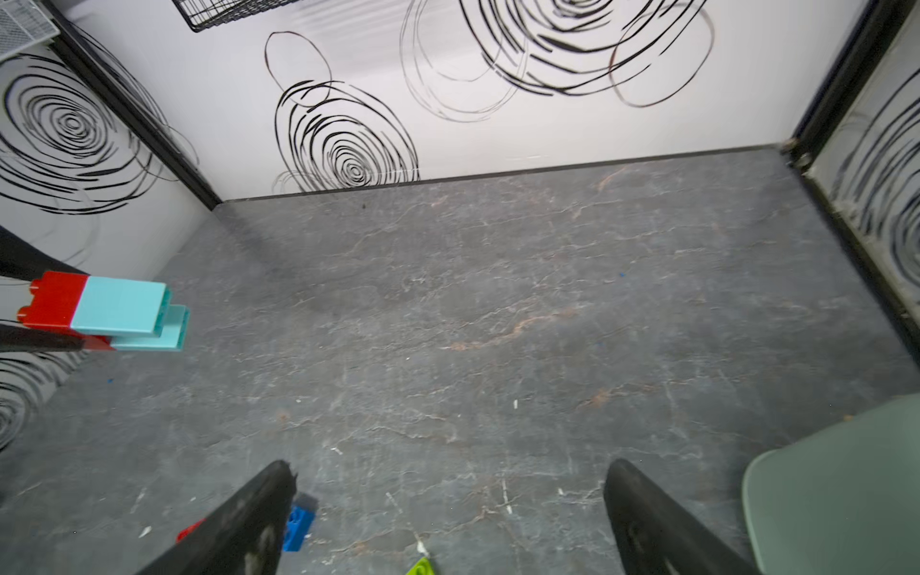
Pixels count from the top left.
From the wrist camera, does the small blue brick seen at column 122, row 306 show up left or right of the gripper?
From what I can see, left.

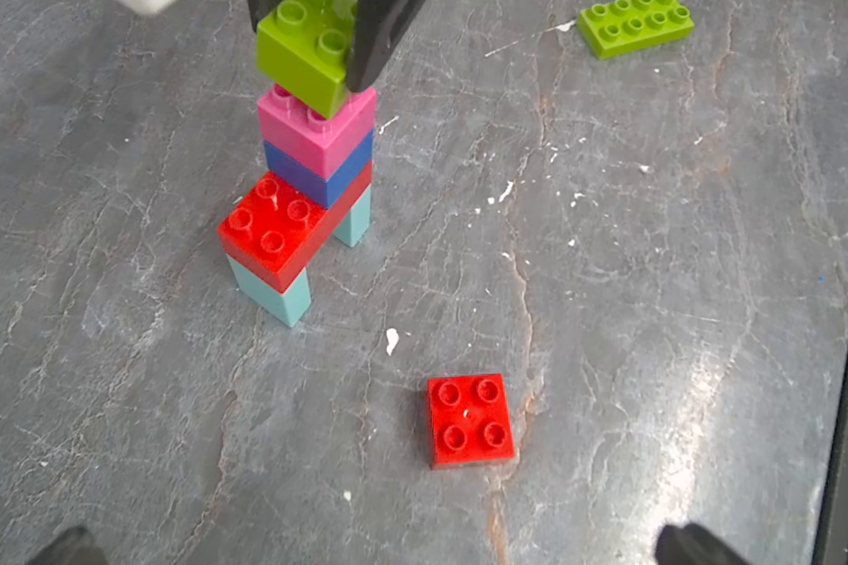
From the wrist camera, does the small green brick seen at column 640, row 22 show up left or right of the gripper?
From what I can see, right.

